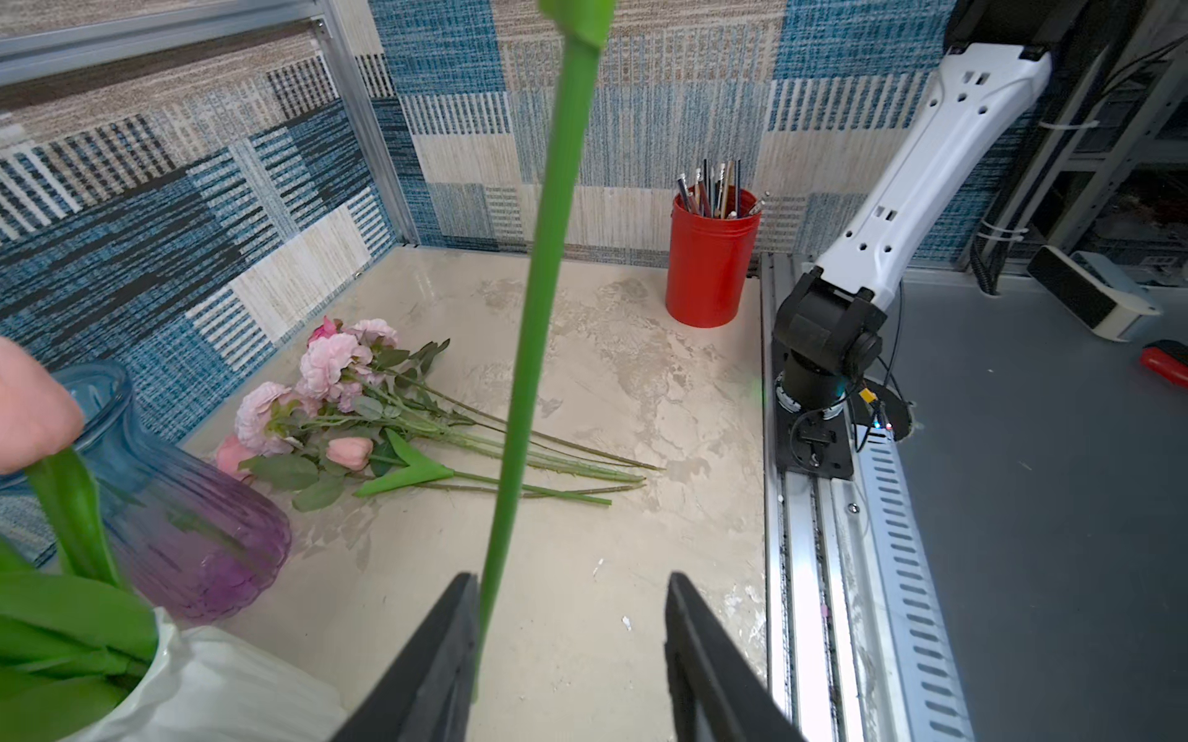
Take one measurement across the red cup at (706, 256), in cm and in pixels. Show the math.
Physical size: about 14.9 cm
Edge pixels: (690, 325), (715, 219)
Size in the image = sqrt((715 - 690)^2 + (325 - 219)^2) = 109 px
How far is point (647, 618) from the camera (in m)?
0.353
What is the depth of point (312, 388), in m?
0.476
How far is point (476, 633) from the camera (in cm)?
8.1
